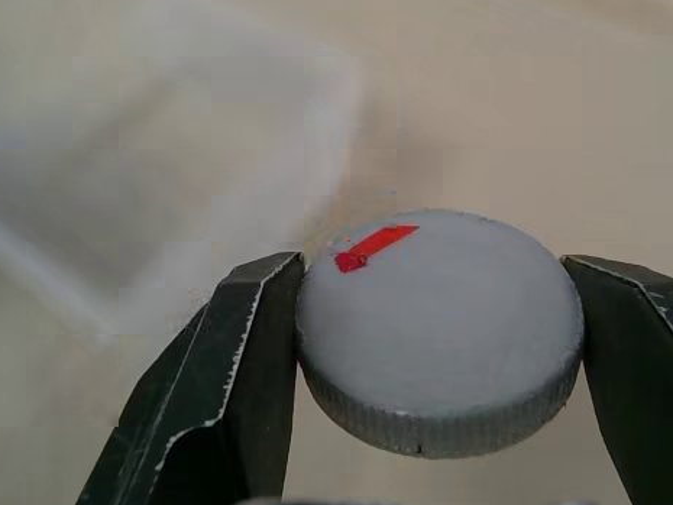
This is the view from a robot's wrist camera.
The grey lid at (440, 327) has a width of 4.4 centimeters.
